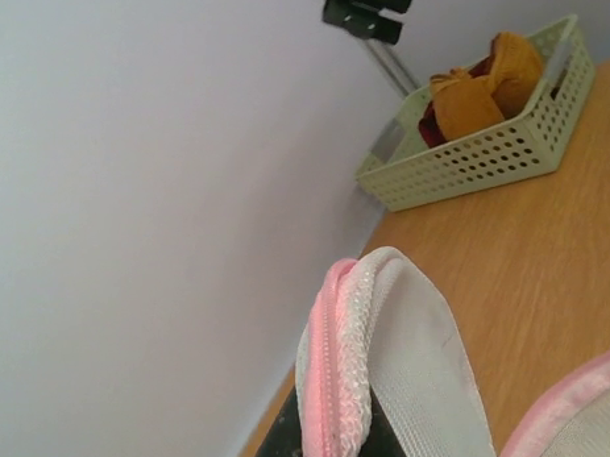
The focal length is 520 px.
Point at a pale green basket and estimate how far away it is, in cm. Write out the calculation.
Pixel: (406, 174)
Opposite edges: (365, 189), (593, 77)
Size in pixels = √((593 − 365)² + (189 − 77)²) = 254 px
Physical size ≈ 32.2 cm
Depth = focal length × physical size / size in pixels = 520 × 32.2 / 254 = 65.9 cm
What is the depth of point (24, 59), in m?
0.544
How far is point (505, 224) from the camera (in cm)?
55.6
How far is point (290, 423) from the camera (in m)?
0.078
